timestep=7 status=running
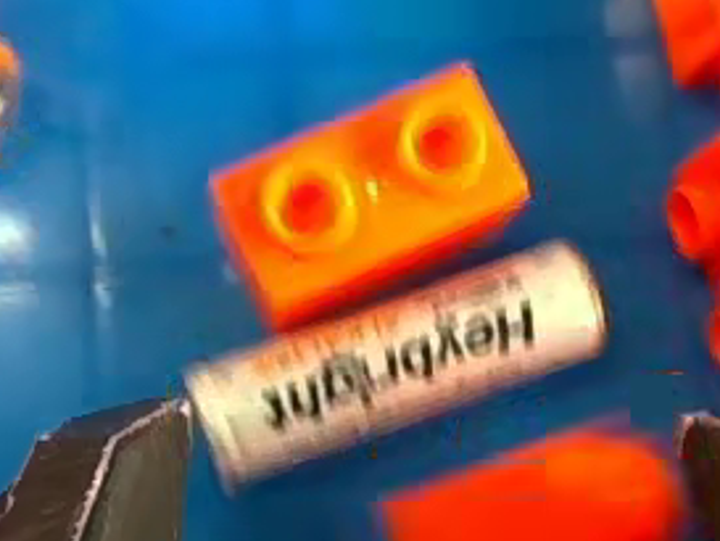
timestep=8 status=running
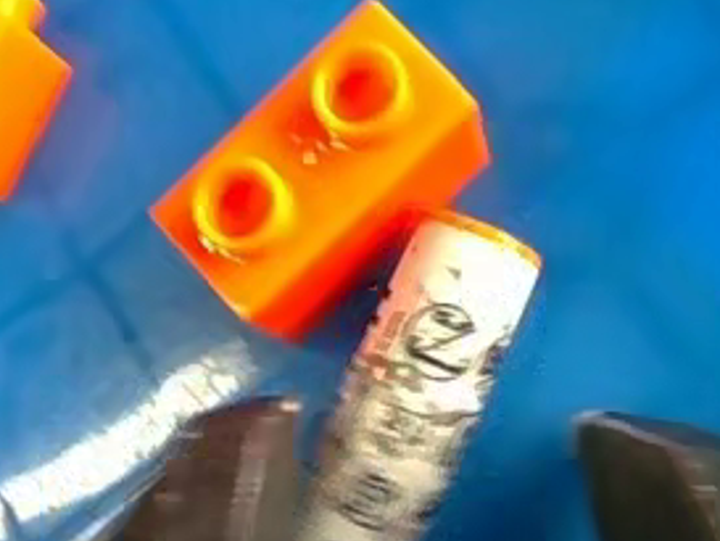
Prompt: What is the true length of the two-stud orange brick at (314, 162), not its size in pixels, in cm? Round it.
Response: 3

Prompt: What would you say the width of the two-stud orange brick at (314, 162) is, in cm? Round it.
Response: 2

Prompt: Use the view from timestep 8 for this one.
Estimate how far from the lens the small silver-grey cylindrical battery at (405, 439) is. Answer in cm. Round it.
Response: 11

